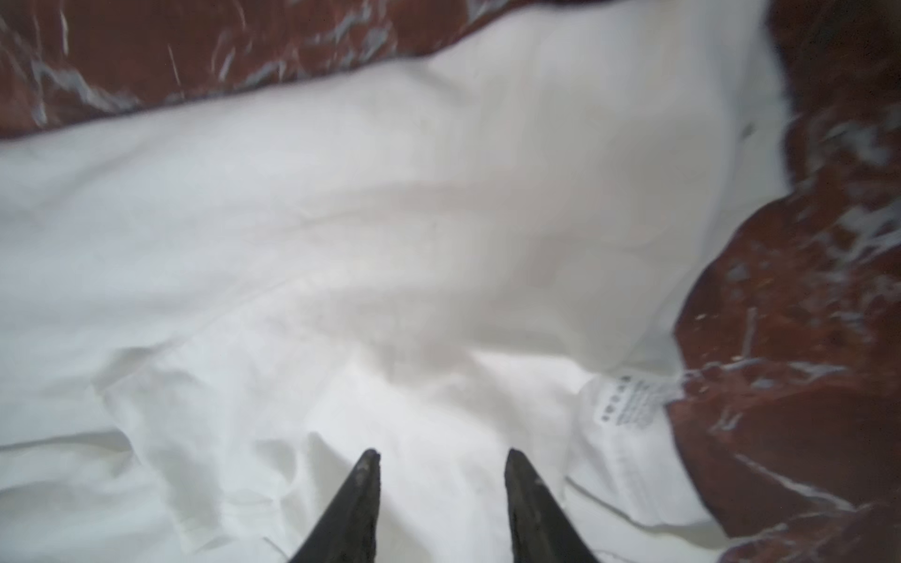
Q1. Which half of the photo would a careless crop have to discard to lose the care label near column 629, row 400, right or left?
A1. right

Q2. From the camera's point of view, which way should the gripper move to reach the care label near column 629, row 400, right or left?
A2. right

